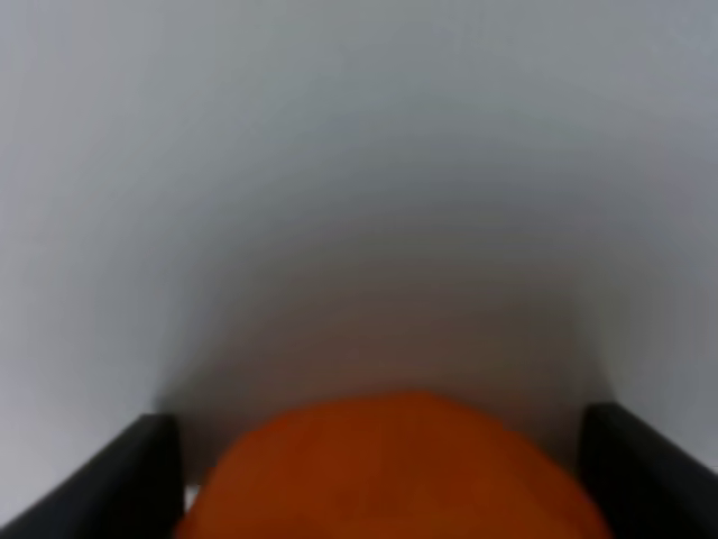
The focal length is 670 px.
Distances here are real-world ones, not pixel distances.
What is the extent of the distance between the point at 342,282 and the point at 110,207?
37 millimetres

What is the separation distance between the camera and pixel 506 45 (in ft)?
0.309

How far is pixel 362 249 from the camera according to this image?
0.344 ft

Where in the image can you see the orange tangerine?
(393, 472)

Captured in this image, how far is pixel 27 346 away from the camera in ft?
0.364

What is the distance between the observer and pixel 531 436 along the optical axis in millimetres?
118

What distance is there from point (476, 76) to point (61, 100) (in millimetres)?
59

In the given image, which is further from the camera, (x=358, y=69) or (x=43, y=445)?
(x=43, y=445)

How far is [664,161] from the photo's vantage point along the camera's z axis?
0.329 ft

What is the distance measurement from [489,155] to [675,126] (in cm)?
2.7

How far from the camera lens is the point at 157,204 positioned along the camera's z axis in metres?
0.102

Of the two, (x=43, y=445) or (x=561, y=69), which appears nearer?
(x=561, y=69)

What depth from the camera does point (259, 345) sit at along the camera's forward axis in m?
0.111

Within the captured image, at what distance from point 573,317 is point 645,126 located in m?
0.031

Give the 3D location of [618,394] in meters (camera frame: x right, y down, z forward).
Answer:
(0.044, 0.020, 0.115)

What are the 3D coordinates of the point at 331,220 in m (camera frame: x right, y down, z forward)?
(-0.004, -0.008, 0.103)

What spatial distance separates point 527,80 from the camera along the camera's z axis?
0.096 metres
